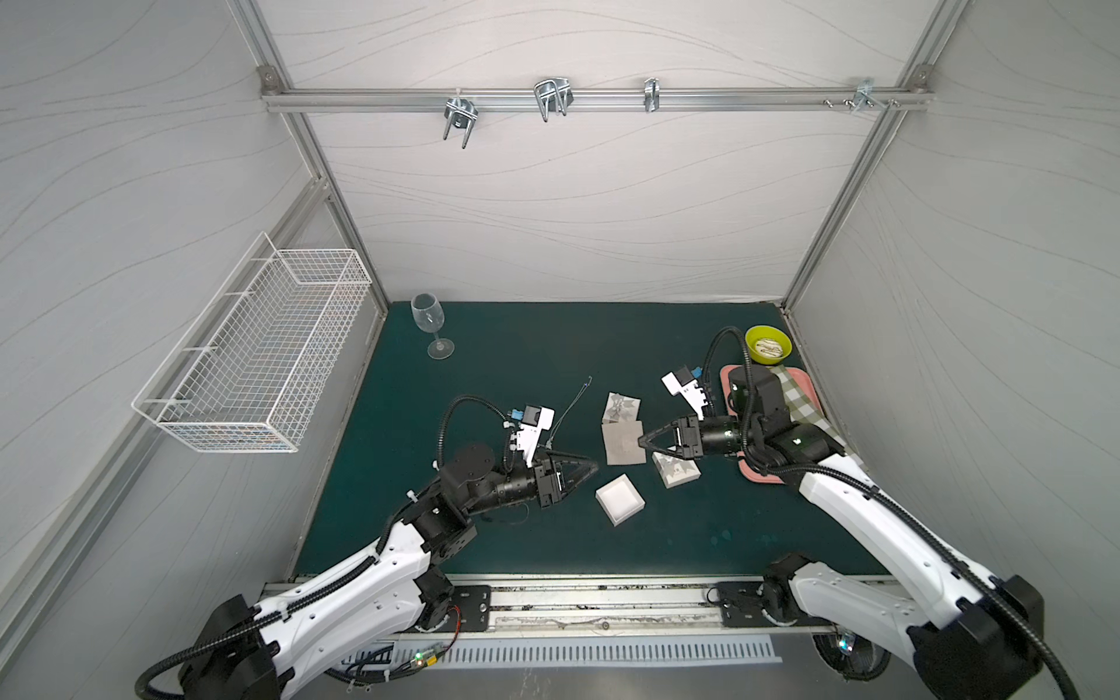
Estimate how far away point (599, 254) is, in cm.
114.3
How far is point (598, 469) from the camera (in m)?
0.661
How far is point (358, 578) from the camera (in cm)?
49.2
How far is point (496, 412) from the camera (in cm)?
65.4
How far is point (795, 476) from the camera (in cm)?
54.6
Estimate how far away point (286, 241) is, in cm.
80.0
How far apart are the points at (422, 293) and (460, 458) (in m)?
0.560
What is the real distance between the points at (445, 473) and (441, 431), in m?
0.054
